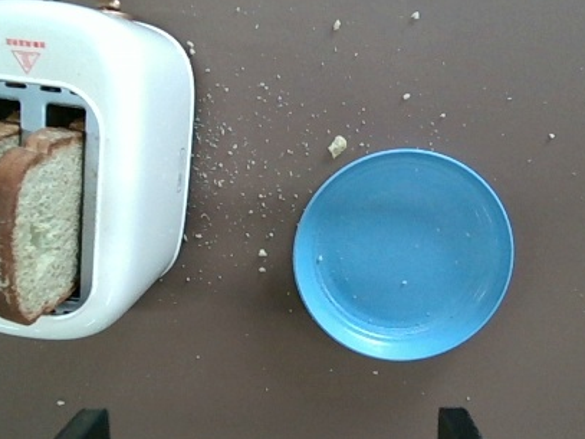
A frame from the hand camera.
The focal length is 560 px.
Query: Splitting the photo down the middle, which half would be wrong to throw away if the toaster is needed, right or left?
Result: left
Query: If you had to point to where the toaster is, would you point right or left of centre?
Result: left
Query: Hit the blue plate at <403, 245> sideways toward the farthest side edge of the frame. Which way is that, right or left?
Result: left
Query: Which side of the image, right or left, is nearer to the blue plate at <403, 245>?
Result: right
